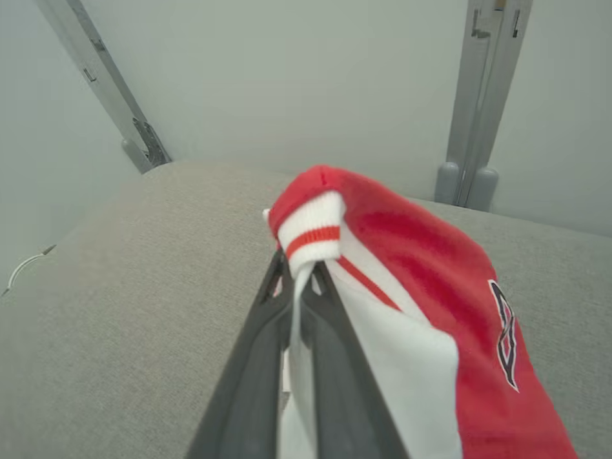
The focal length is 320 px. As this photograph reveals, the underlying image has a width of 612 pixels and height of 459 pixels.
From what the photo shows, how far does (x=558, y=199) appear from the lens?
1.951ft

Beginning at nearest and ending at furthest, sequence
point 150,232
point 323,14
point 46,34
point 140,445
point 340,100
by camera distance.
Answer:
1. point 140,445
2. point 150,232
3. point 323,14
4. point 340,100
5. point 46,34

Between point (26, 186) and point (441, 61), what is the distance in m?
1.010

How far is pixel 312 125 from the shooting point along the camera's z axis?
29.44 inches

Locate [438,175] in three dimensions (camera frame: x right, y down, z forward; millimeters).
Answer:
(271, -111, 678)

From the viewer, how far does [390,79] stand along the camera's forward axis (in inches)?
23.08

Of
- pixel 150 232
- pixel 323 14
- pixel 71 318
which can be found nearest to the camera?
pixel 71 318

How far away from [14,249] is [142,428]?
821 millimetres

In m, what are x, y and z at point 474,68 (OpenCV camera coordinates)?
(0.264, -0.254, 0.513)

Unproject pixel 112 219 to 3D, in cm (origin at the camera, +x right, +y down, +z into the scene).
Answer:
(-31.9, -1.7, 50.1)

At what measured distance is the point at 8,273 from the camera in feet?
2.556

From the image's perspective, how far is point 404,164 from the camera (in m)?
0.702

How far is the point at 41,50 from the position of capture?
2.459 feet

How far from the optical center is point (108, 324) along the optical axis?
0.355 m

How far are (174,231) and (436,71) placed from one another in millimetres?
494

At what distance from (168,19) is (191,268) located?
666 mm

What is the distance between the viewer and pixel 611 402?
23.6 cm

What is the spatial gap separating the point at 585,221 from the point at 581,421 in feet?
1.646

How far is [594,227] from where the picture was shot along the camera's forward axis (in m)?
0.592

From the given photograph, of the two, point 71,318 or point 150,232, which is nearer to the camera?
point 71,318

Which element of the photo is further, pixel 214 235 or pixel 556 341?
pixel 214 235

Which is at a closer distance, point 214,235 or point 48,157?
point 214,235

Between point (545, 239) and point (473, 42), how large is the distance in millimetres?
324
